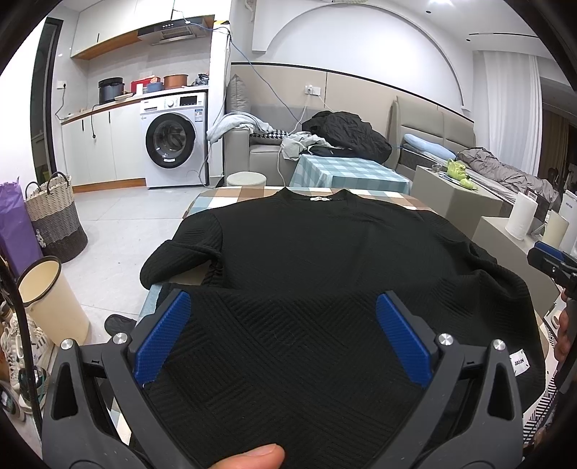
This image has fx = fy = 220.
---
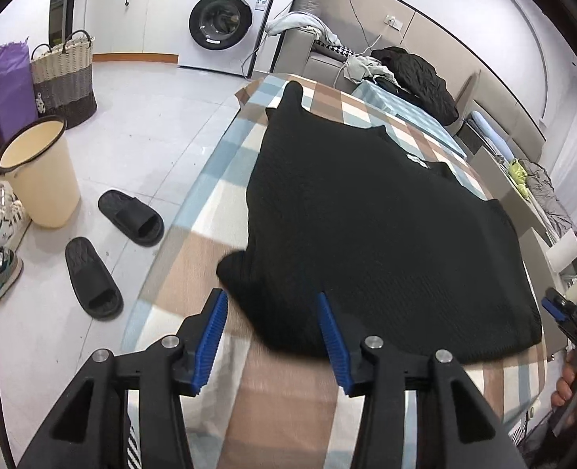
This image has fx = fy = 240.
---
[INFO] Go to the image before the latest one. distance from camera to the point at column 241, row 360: 0.23 metres
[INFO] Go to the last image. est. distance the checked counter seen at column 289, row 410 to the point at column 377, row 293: 0.13 metres
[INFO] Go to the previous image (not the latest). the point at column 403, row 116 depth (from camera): 2.42 metres
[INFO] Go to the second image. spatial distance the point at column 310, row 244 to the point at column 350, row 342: 0.14 metres
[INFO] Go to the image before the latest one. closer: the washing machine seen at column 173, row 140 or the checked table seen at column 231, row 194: the checked table
